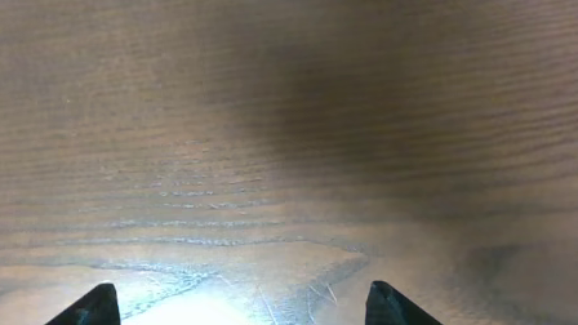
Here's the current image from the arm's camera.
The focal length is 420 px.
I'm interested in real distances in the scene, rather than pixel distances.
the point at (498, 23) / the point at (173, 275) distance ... 23 centimetres
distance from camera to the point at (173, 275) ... 22 centimetres
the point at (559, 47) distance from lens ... 25 centimetres
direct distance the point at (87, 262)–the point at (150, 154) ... 7 centimetres
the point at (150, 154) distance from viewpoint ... 22 centimetres
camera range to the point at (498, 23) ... 24 centimetres
